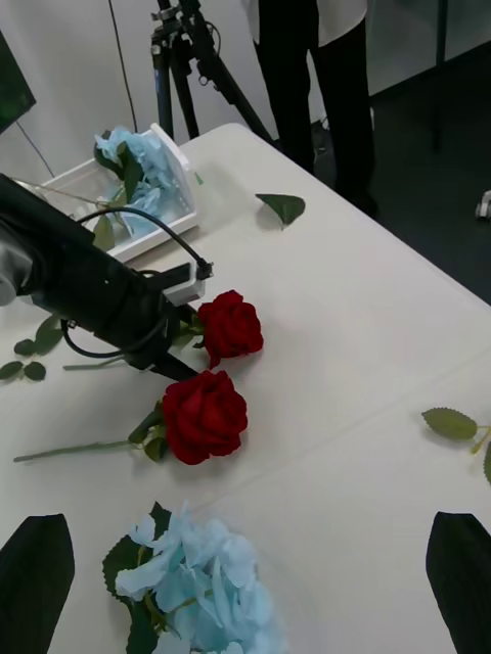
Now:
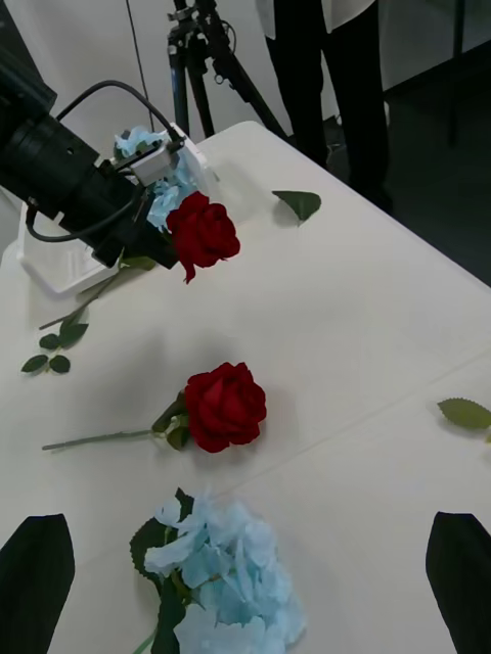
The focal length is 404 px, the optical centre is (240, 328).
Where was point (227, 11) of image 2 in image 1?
[213, 11]
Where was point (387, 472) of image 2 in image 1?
[370, 484]
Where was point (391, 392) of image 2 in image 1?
[374, 401]
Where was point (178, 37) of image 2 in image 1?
[162, 37]
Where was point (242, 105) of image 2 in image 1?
[227, 107]
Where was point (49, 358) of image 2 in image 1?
[24, 364]
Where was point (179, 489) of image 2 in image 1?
[156, 504]
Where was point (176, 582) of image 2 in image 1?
[150, 606]
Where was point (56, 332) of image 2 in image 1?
[32, 337]
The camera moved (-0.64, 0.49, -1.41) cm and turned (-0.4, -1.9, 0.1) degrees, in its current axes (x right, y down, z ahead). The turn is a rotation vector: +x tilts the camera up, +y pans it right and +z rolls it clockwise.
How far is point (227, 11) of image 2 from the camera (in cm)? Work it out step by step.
Same point in image 1: (213, 11)
Lens distortion: too large to triangulate
Depth ≈ 200.9 cm
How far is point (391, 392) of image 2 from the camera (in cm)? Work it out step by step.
Same point in image 1: (374, 401)
Lens distortion: small
With the camera's turn undone = (374, 401) rotated by (0.4, 1.9, -0.1) degrees = (389, 399)
Parallax in y = 399 − 392 = 7 px, too small to triangulate
Depth ≈ 42.9 cm
